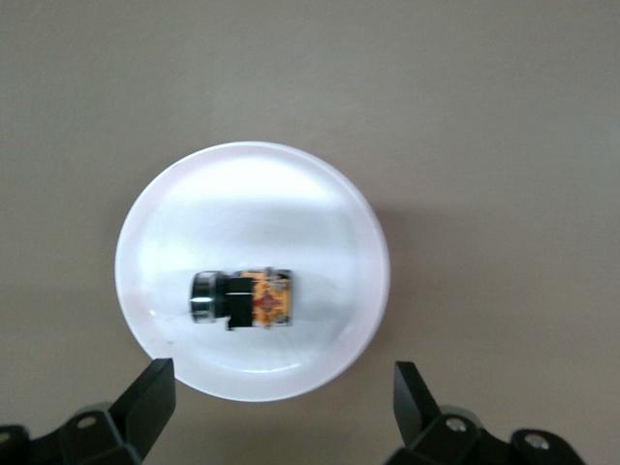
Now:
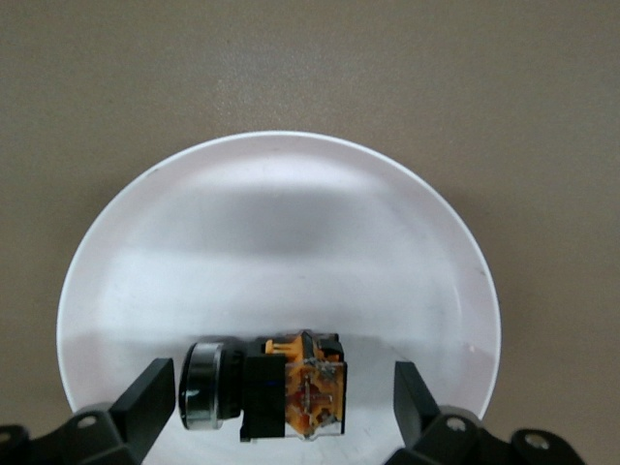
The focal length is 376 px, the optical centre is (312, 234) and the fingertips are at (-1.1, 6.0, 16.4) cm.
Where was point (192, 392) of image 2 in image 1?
[198, 299]
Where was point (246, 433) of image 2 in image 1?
[231, 324]
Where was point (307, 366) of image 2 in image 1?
[267, 282]
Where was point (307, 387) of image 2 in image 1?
[267, 296]
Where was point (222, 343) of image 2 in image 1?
[216, 272]
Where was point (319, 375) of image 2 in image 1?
[275, 288]
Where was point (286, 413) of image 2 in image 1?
[253, 311]
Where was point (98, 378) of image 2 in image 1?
[139, 298]
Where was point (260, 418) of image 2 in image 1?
[238, 315]
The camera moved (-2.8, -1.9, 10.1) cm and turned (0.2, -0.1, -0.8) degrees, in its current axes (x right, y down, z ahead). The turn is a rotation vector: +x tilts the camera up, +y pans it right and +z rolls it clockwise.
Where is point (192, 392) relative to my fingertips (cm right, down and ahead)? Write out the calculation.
Same point in image 1: (198, 299)
Lens distortion: small
Without the rotation = (198, 299) rotated by (-0.2, 0.1, 0.8) degrees = (198, 299)
Disparity in y = 299 - 392 = -93 px
Pixels from centre = 299 - 234 = 65 px
Depth = (focal length · move down - pixels from centre · move ahead) / disparity = (376 · (-1.9) - 65 · 10.1) / (-93) = (-714.4 - 656.5) / (-93) = -1370.9 / (-93) = 14.7 cm
Right of the camera = (x - centre x) · depth / focal length = (192 - 312) · 14.7 / 376 = -4.7 cm
Down from the camera = (y - centre y) · depth / focal length = (392 - 234) · 14.7 / 376 = 6.2 cm
From the fingertips = (right, down, depth) - fingertips = (-4.7, 6.2, 14.7) - (-1.1, 6.0, 16.4) = (-3.6, 0.2, -1.7) cm
Between the fingers? maybe
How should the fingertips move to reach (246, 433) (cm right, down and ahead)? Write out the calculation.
Same point in image 1: (231, 324)
Lens distortion: small
Without the rotation = (231, 324) rotated by (-0.2, 0.1, 0.8) degrees = (230, 324)
Disparity in y = 324 - 433 = -109 px
Pixels from centre = 324 - 234 = 90 px
Depth = (focal length · move down - pixels from centre · move ahead) / disparity = (376 · (-1.9) - 90 · 10.1) / (-109) = (-714.4 - 909) / (-109) = -1623.4 / (-109) = 14.9 cm
Right of the camera = (x - centre x) · depth / focal length = (246 - 312) · 14.9 / 376 = -2.6 cm
Down from the camera = (y - centre y) · depth / focal length = (433 - 234) · 14.9 / 376 = 7.9 cm
From the fingertips = (right, down, depth) - fingertips = (-2.6, 7.9, 14.9) - (-1.1, 6.0, 16.4) = (-1.5, 1.9, -1.5) cm
Between the fingers? no
